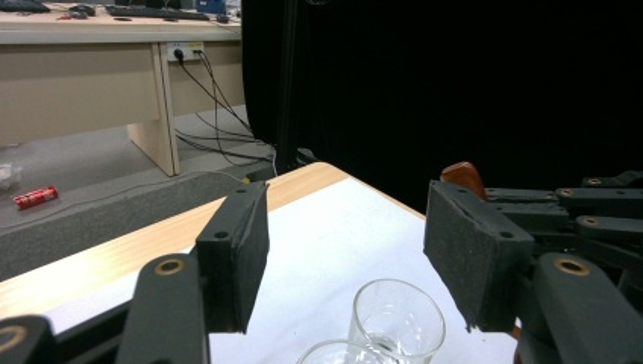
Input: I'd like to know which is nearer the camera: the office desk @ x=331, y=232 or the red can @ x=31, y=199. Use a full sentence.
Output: Of the office desk @ x=331, y=232 and the red can @ x=31, y=199, the camera is closer to the office desk.
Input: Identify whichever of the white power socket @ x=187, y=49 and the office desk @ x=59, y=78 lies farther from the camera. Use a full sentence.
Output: Out of the white power socket @ x=187, y=49 and the office desk @ x=59, y=78, the one further from the camera is the white power socket.
